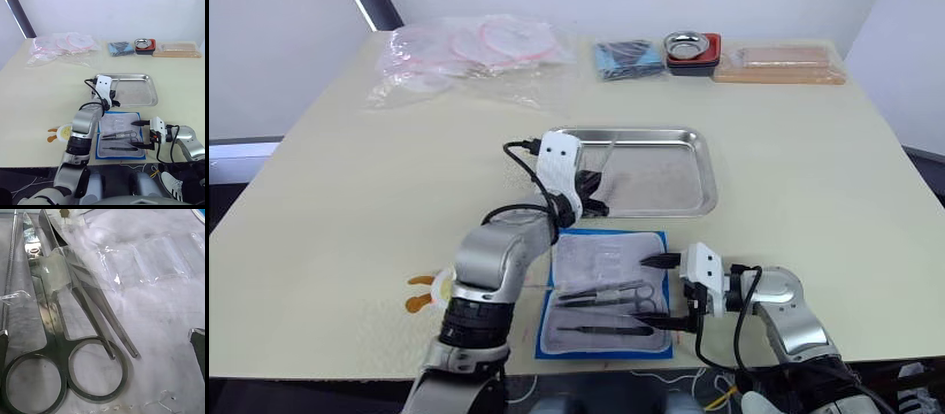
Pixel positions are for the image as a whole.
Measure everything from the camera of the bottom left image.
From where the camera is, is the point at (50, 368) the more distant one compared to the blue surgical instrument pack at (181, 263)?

No.

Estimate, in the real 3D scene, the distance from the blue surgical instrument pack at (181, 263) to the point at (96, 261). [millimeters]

44 millimeters.

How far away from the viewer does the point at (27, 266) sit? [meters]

0.133 meters.

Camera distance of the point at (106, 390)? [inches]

3.6 inches.

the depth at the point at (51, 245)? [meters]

0.146 meters.

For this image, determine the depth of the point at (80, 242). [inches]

5.9 inches.

